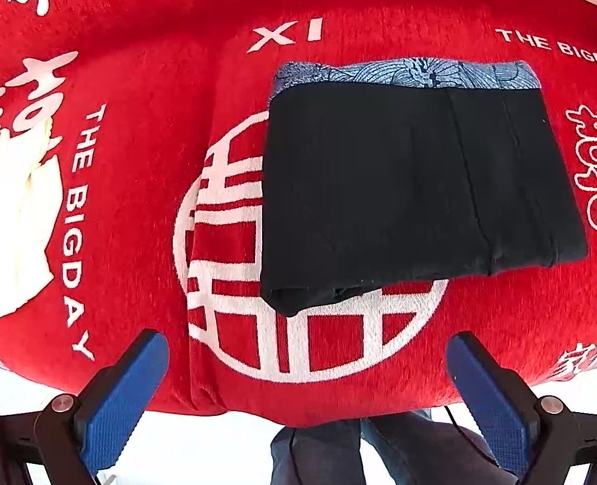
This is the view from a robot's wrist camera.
[request] Where in the image do you see the red printed sofa cover, and how far from the camera (in inches)?
[reply] 129,44, 17.3 in
[request] For the point at 141,108 and the point at 374,89, whose distance to the camera is larger?
[reply] the point at 141,108
[request] Give a pixel on the black soft-fabric pants, and its distance along the optical axis in inches.
[reply] 412,180, 10.0 in
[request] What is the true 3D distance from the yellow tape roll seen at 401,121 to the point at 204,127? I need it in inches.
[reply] not visible
